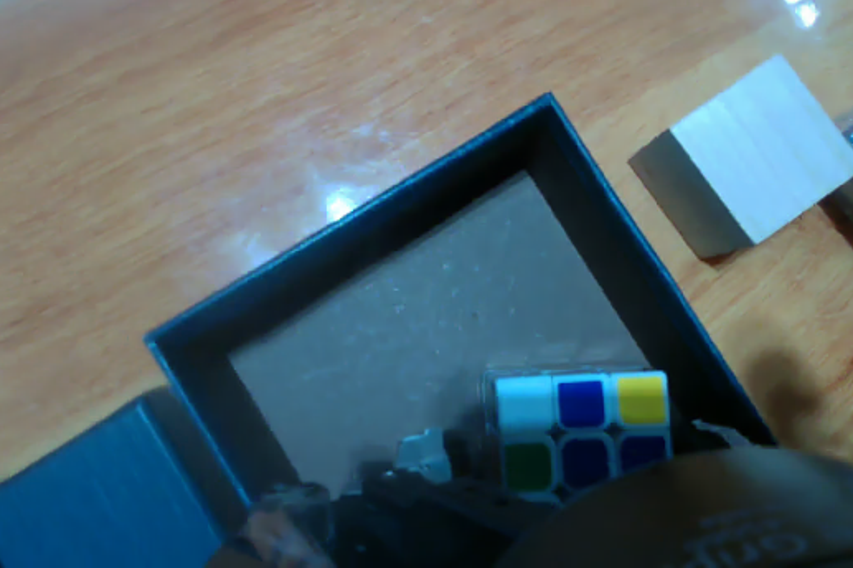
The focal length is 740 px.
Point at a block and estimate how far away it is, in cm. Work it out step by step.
Location: (751, 160)
Edges: (670, 218), (822, 109)
Size in the image = √((822 − 670)² + (218 − 109)²) = 187 px
True size ≈ 6.0 cm
Depth = focal length × true size ÷ size in the image = 740 × 6.0 ÷ 187 = 23.7 cm
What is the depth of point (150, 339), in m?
0.204
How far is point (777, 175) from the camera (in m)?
0.230
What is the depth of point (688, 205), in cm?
25.6
